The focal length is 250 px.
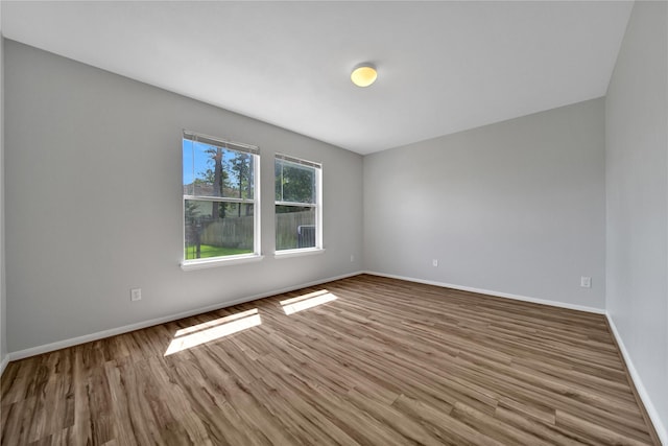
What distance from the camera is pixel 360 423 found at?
54.4 inches

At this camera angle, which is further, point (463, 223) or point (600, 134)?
point (463, 223)

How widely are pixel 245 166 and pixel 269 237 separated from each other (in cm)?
109

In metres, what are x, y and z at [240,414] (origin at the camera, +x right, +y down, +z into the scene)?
(-0.55, 1.12, 1.46)

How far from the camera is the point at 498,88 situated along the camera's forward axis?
2785 millimetres

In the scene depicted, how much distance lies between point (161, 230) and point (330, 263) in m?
2.82

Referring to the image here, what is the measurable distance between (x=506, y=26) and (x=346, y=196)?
138 inches

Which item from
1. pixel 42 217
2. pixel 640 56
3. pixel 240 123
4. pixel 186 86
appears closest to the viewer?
pixel 640 56

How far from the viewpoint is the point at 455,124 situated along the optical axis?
3.82 metres

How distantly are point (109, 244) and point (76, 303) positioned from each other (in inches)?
22.3

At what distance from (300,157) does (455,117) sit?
244 centimetres

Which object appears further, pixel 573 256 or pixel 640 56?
pixel 573 256

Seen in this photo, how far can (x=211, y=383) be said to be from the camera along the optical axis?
1731 mm

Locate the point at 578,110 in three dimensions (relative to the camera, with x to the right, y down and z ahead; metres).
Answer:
(3.08, -1.42, 3.12)

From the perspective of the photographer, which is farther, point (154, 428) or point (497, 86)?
point (497, 86)

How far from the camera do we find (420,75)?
254 cm

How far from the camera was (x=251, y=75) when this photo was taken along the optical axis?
253cm

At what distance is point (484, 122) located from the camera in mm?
3744

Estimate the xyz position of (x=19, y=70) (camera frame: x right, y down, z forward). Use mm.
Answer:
(-2605, -1261, 2053)

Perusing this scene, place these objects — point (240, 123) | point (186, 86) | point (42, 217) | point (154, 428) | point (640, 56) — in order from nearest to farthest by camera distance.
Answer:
point (154, 428) < point (640, 56) < point (42, 217) < point (186, 86) < point (240, 123)

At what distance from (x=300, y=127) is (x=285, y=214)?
4.60 ft

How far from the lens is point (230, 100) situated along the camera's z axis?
305cm

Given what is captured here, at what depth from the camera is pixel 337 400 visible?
5.13 ft
